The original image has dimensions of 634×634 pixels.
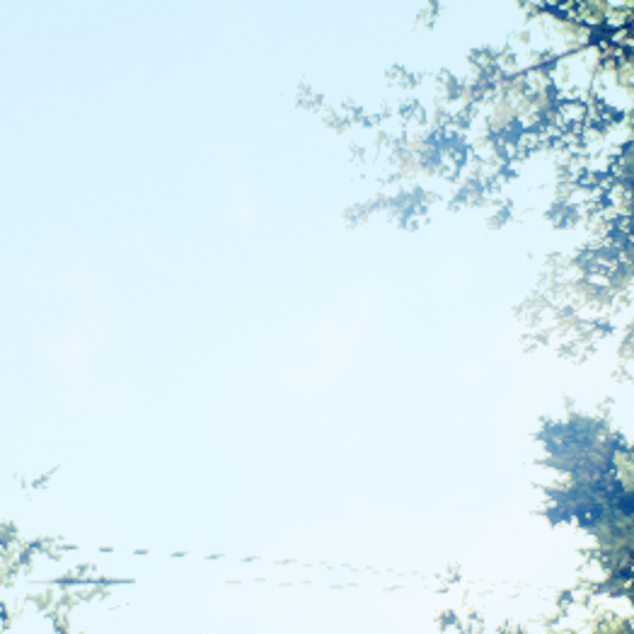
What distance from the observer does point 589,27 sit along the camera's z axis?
17.0 m

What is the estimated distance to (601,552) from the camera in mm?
22220

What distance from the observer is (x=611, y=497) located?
22440mm

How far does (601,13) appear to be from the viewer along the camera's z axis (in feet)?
59.6

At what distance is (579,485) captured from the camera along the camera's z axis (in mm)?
23509

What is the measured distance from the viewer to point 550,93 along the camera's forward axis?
68.7ft

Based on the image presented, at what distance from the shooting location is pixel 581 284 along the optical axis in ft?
87.9

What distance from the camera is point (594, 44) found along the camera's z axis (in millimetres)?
17115
